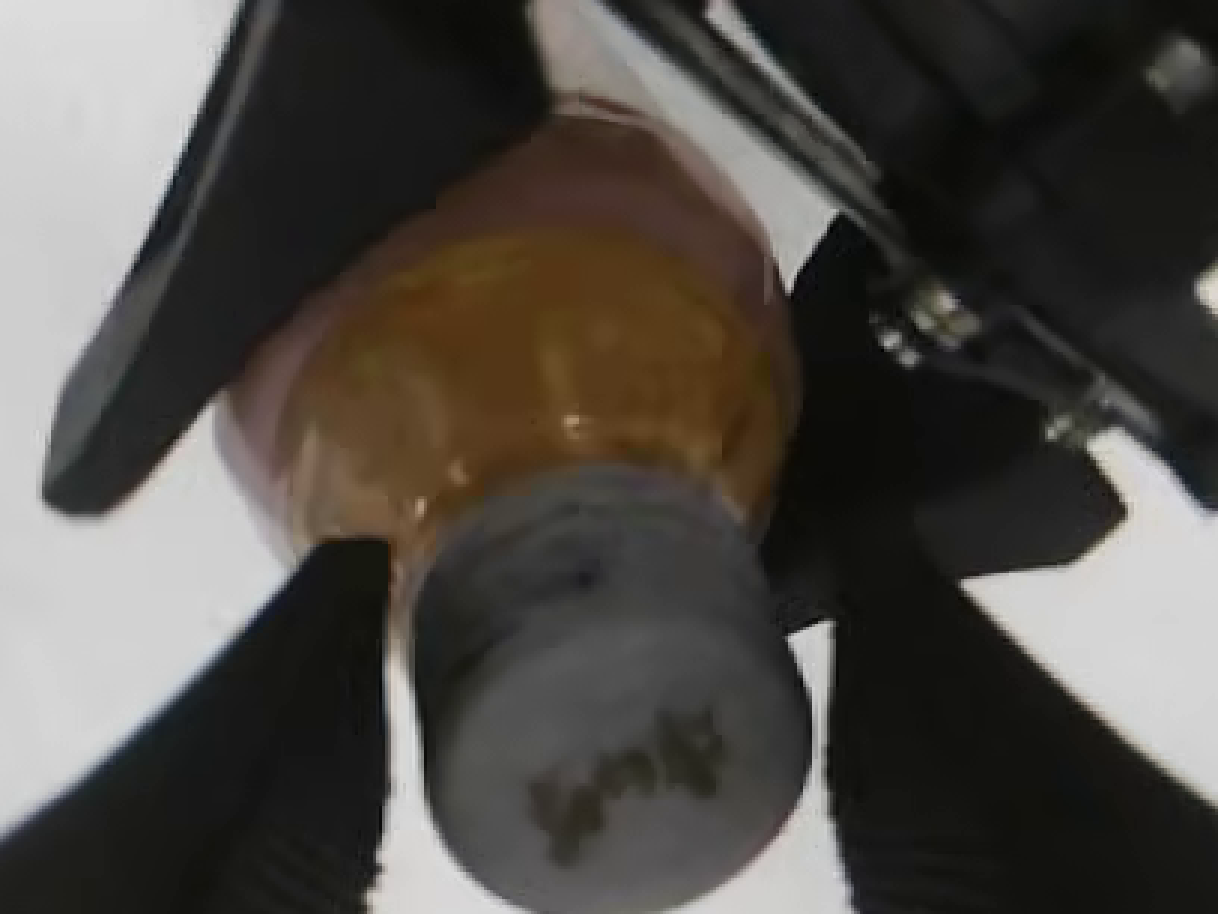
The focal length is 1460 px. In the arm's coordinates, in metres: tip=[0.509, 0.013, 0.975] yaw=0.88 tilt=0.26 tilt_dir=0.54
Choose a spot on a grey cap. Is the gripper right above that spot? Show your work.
Grey cap: pixel (613, 745)
Where the gripper would land: (620, 652)
Error right in the picture: about -0.005 m
Error up in the picture: about 0.006 m (measured parallel to the ground, though from here the point appears below the landing spot)
Picture right, in the arm's axes = (cos(yaw), sin(yaw)) = (cos(0.88), sin(0.88)) = (0.637, 0.771)
Picture up, in the arm's axes = (-sin(yaw), cos(yaw)) = (-0.771, 0.637)
Move = error right * picture right + error up * picture up = -0.005 * (0.637, 0.771) + 0.006 * (-0.771, 0.637) = (-0.008, 0.000) m
Goal = tip + move = (0.509, 0.013) + (-0.008, 0.000) = (0.501, 0.013) m
Distance to move = sqrt((-0.008)^2 + 0.000^2) = 0.008 m
Lined up (within 0.02 m)? 0.008 < 0.02, so yes
